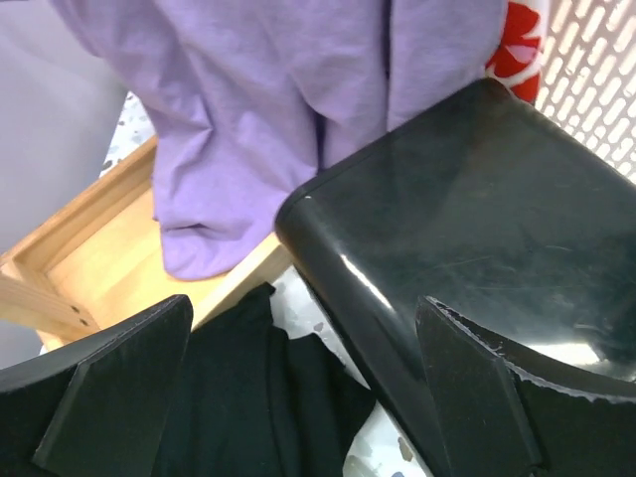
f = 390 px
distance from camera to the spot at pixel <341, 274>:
22 centimetres.
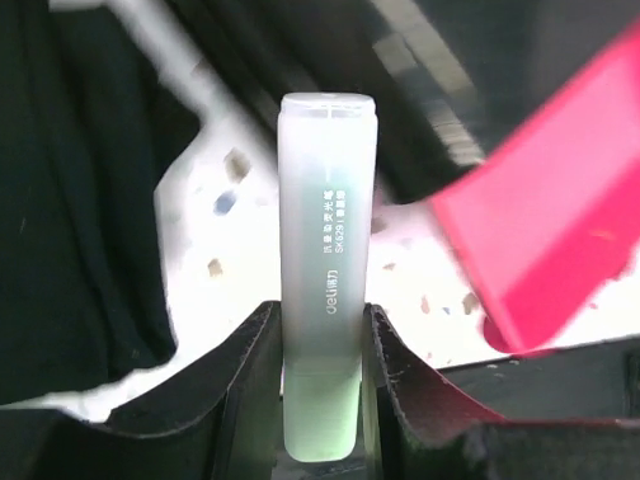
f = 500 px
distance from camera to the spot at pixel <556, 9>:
18 centimetres.
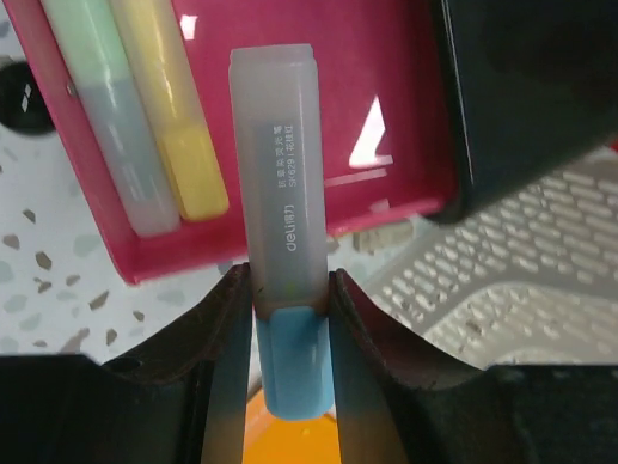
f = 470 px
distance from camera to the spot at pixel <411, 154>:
22 centimetres.
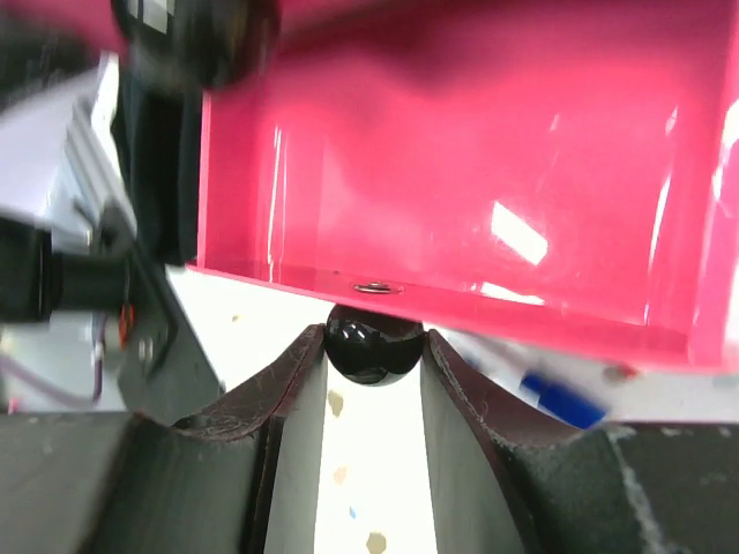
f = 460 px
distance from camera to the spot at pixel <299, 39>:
16 centimetres.
